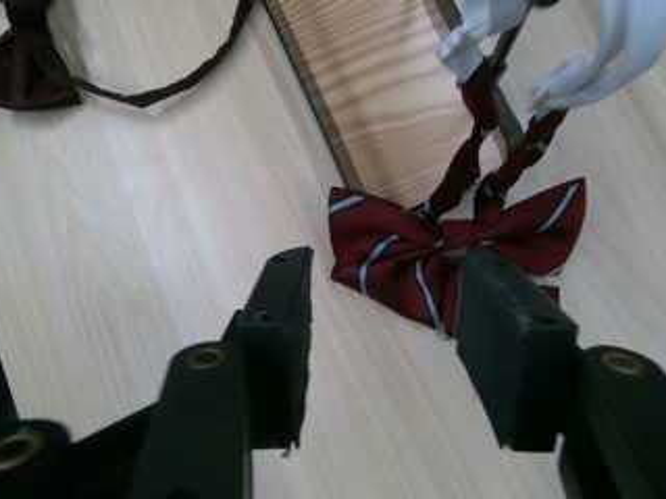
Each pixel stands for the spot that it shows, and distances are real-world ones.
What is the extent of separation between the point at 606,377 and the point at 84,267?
0.928 feet

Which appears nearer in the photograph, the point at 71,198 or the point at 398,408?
the point at 398,408

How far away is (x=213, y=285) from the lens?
0.880 ft

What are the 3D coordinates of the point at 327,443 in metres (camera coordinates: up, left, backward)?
(-0.110, 0.003, -0.254)

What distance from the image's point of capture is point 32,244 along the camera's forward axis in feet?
0.911

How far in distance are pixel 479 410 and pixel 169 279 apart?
194mm

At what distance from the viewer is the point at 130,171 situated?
0.279 m

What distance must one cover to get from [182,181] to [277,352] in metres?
0.227

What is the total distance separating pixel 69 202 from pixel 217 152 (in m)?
0.096

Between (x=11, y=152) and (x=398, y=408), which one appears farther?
(x=11, y=152)

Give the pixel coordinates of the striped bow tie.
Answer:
[458,250]

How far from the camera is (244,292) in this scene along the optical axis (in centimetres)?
26.6

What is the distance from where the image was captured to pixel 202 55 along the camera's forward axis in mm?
285

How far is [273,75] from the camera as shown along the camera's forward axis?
0.921 ft

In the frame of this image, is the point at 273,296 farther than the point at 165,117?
No

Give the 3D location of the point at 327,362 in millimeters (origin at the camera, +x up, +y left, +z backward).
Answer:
(-65, 3, -259)

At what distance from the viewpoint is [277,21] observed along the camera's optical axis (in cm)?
27.5

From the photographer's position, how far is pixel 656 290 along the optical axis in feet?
0.831
